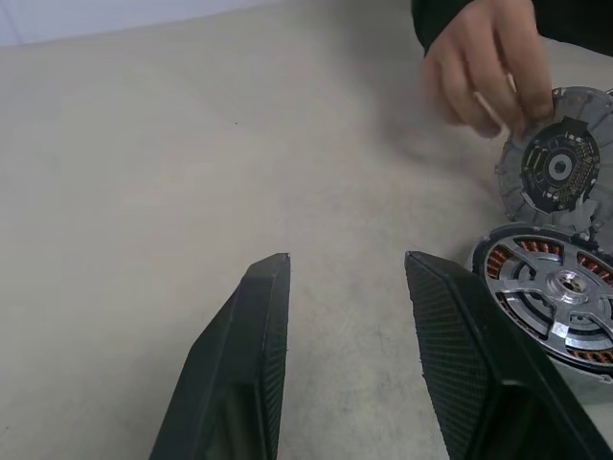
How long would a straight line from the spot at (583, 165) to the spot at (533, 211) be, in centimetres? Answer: 3.7 cm
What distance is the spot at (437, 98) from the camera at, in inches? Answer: 9.6 in
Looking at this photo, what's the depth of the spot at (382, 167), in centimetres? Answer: 27.3 cm
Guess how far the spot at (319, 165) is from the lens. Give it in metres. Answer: 0.272 m
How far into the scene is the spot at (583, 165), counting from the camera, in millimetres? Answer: 200 mm
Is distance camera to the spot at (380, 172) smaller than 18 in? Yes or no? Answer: yes
